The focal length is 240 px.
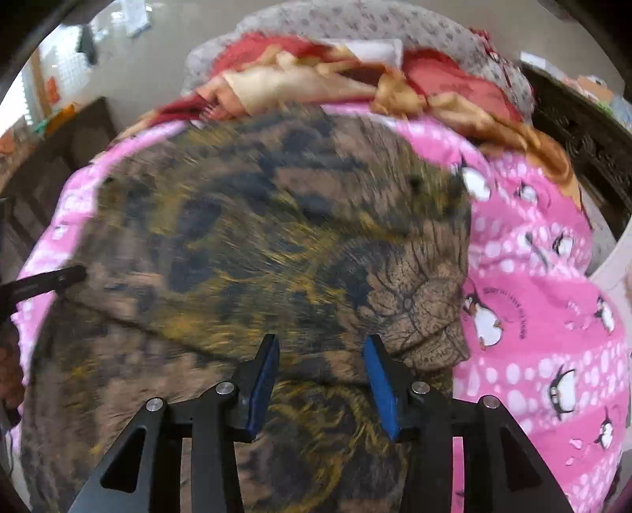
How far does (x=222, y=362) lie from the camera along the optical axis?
5.03 inches

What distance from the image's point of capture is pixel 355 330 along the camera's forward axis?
0.425ft

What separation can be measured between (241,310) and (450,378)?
130 millimetres

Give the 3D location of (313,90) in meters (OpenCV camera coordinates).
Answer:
(-0.004, -0.238, 0.238)

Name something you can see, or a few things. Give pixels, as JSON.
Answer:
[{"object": "grey flowered fabric", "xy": [355, 23]}, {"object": "pink sheet", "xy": [533, 276]}, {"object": "dark carved wooden board", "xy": [584, 130]}]

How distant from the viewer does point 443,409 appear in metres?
0.061

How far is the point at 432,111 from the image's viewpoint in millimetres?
279

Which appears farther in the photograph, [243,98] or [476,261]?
[243,98]

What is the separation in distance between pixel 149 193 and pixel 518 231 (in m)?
0.361

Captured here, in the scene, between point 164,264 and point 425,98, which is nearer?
point 164,264

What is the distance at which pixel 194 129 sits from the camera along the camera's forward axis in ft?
0.713

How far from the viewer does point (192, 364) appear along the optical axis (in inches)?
5.04

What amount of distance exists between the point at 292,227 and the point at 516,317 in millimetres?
186

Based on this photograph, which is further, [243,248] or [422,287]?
[243,248]

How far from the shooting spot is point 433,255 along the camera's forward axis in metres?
0.134

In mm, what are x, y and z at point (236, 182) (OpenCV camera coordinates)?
(-63, -76, 173)

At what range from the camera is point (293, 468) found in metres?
0.098

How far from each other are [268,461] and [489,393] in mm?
153
